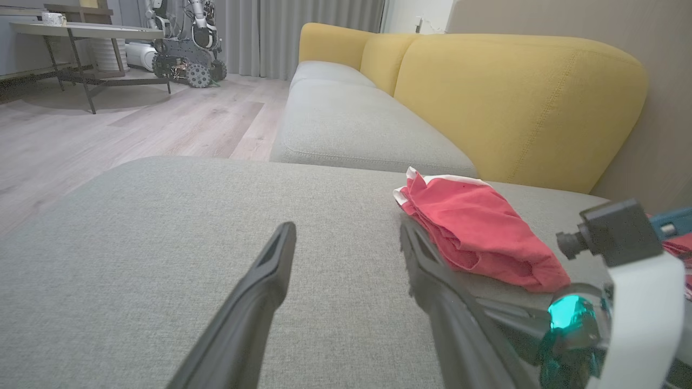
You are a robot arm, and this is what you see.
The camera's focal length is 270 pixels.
Input: does the camera sit more than 5 inches from the point at column 500, row 285
Answer yes or no.
Output: yes
Input: how far between the point at column 142, row 219 and the yellow backrest at pixel column 519, row 103
Use inches.
Output: A straight line from the point at column 142, row 219 to the yellow backrest at pixel column 519, row 103 would be 31.5 inches long.
Input: Is the point at column 187, row 134 in front of the yellow backrest at pixel column 519, row 103, as seen from the camera? Answer yes or no.
Output: no
Input: Work out which of the point at column 387, row 97 and the point at column 447, row 126 is closer to the camera.
Output: Depth-wise, of the point at column 387, row 97 and the point at column 447, row 126, the nearer is the point at column 447, row 126.
Input: Now determine: the point at column 292, row 154 or the point at column 142, row 219, which is farther from the camera?
Output: Of the point at column 292, row 154 and the point at column 142, row 219, the camera is farther from the point at column 292, row 154.
